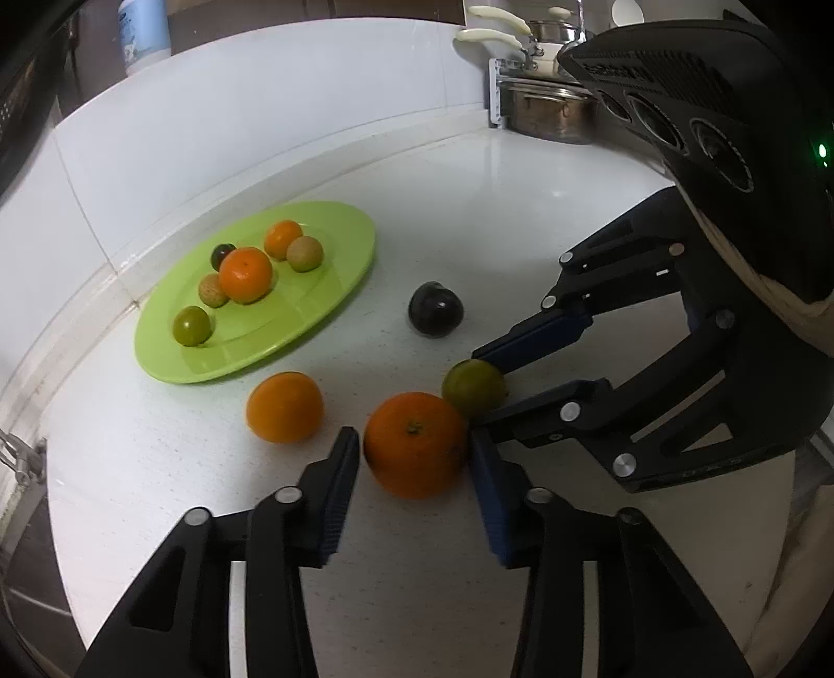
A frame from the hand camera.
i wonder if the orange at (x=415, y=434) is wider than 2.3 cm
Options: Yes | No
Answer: Yes
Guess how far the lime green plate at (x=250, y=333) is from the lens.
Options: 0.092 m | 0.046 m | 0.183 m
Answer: 0.183 m
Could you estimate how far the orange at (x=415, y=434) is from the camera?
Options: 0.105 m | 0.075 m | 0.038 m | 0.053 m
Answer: 0.105 m
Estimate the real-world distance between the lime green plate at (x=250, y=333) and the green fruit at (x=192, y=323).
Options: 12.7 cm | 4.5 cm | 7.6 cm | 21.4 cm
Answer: 4.5 cm
